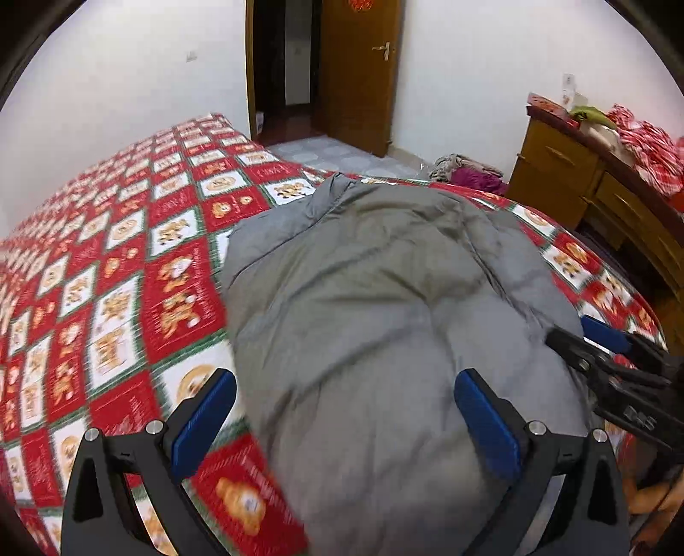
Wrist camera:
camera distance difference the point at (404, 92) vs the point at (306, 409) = 141.6 cm
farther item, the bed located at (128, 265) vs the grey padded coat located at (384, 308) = The bed
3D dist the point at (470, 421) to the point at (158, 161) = 80.9 cm
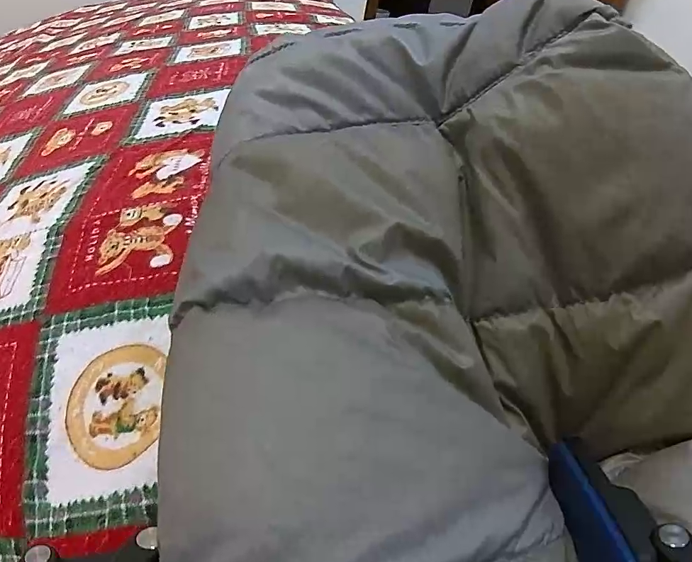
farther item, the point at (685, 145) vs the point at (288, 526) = The point at (685, 145)
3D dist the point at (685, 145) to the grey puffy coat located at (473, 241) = 6.8 cm
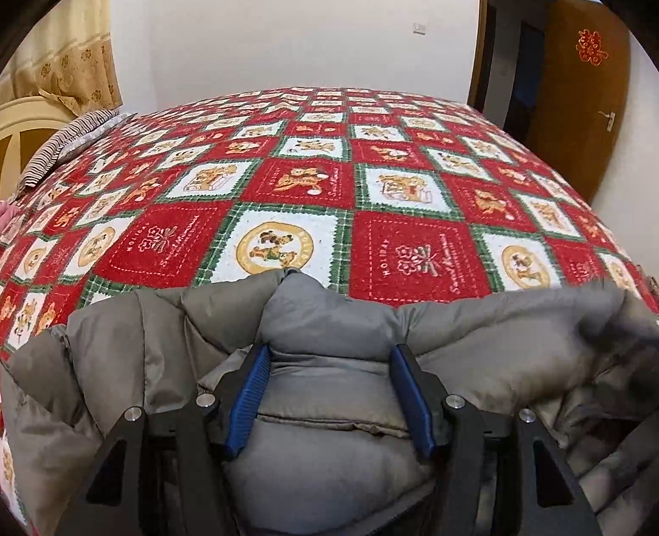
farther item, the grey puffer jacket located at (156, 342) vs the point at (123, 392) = The grey puffer jacket located at (156, 342)
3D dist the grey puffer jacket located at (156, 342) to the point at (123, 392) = 2.8 cm
